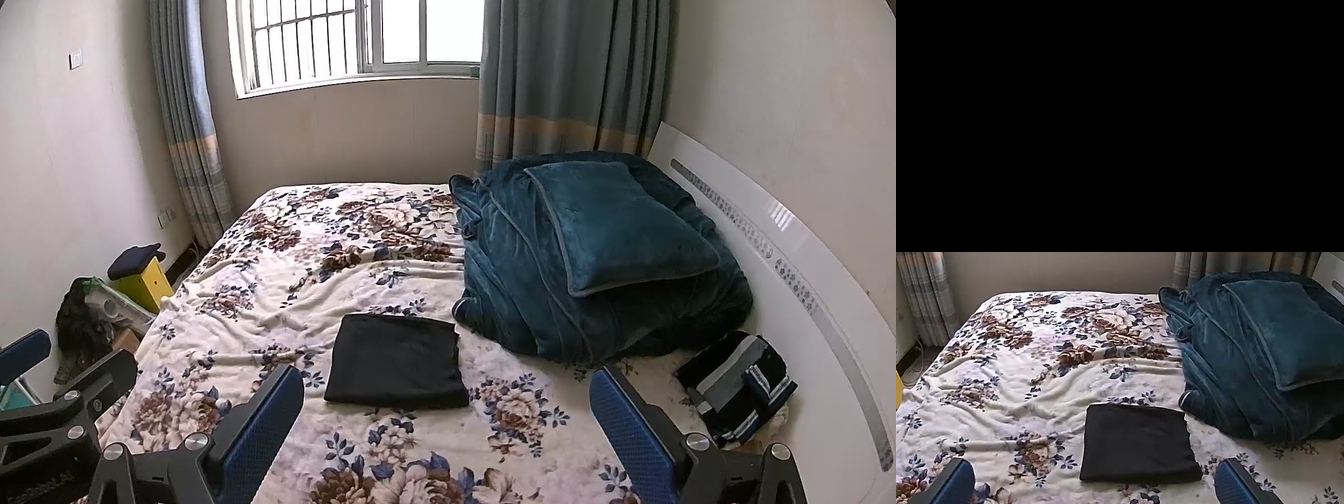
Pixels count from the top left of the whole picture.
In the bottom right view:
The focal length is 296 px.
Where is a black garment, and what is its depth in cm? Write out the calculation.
Position in the image: (1138, 444)
Opposite edges: (1083, 441), (1191, 446)
Apparent size = sqrt((1191 - 1083)**2 + (446 - 441)**2) = 108 px
True size ~ 30.3 cm
Distance = focal length * true size / apparent size = 296 * 30.3 / 108 = 83.0 cm
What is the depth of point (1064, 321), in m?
1.350
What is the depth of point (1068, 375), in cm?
104.8
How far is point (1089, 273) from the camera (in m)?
1.794
